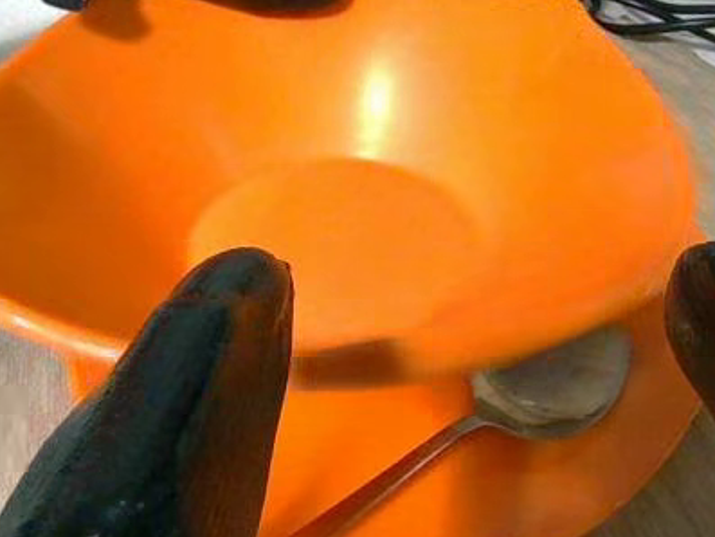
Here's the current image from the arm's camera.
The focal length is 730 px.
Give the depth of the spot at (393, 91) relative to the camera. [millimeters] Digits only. 280
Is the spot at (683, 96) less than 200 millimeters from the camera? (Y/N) N
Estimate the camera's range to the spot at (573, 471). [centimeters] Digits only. 20.7
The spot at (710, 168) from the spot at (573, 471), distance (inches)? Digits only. 8.3
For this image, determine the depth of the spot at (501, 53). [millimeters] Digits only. 265
